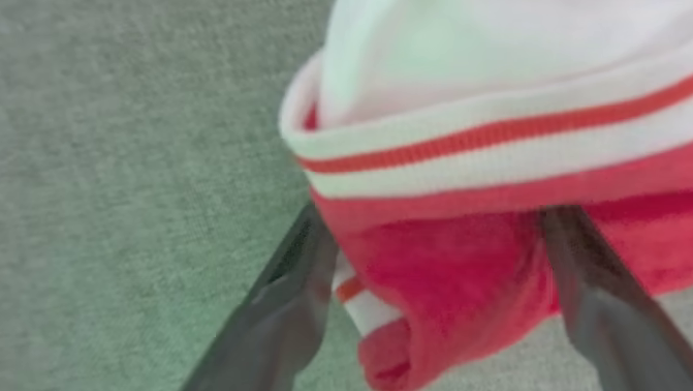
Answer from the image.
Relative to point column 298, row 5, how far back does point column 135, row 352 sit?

The extra depth of point column 135, row 352 over point column 298, row 5 is 1.0 in.

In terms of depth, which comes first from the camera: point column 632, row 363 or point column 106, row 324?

Checking point column 632, row 363 against point column 106, row 324, the one with less depth is point column 632, row 363.

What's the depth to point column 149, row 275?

The range from the camera to point column 149, row 275 is 4.5 in.

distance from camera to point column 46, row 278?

The picture puts point column 46, row 278 at a depth of 4.6 in.

